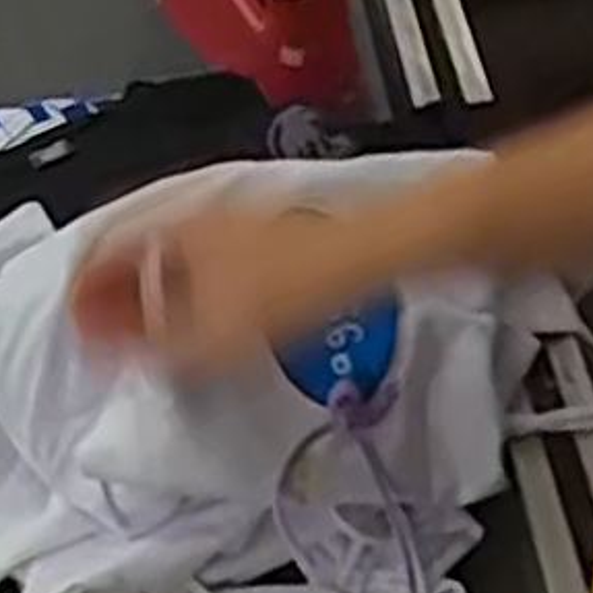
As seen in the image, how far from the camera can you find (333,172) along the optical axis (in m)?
0.660

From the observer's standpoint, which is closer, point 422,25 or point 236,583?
point 236,583

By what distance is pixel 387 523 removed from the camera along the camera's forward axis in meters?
0.634

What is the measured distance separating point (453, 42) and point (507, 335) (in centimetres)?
29.3

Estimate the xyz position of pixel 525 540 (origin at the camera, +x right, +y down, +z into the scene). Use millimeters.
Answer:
(107, 113, 627)

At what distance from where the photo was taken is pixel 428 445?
2.081 feet

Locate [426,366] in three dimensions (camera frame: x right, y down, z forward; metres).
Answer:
(0.062, 0.033, 0.633)

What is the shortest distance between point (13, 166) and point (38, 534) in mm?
257

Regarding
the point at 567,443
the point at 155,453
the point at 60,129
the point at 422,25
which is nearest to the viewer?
the point at 155,453

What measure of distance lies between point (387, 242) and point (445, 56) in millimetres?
420

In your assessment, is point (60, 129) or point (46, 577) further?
point (60, 129)

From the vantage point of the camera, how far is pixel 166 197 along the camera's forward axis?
655mm

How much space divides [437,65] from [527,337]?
0.972ft

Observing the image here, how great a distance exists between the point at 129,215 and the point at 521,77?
5.047ft

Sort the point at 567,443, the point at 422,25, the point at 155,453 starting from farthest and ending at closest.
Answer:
1. the point at 422,25
2. the point at 567,443
3. the point at 155,453

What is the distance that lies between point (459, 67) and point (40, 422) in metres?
0.403

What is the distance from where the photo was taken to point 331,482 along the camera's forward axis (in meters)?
0.614

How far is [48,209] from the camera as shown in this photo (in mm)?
735

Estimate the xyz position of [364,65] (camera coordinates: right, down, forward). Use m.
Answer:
(0.045, -0.151, 0.844)

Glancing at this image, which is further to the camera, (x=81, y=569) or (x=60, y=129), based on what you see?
(x=60, y=129)

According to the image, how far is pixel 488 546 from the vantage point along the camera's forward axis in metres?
0.634

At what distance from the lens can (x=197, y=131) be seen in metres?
0.794

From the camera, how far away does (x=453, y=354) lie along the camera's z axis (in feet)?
2.096
